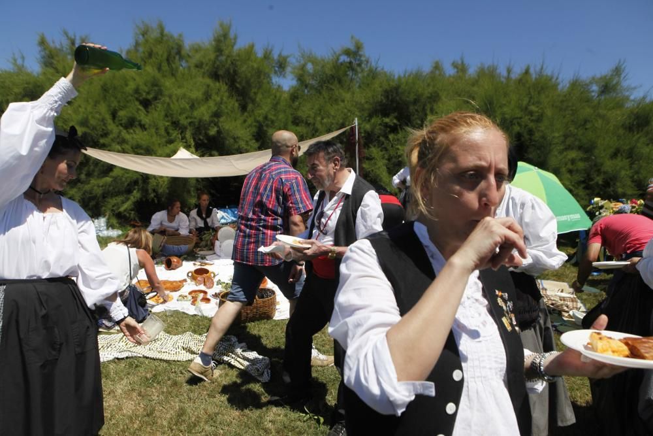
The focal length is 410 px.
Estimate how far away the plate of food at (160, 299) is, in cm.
532.4
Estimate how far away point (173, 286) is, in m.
5.91
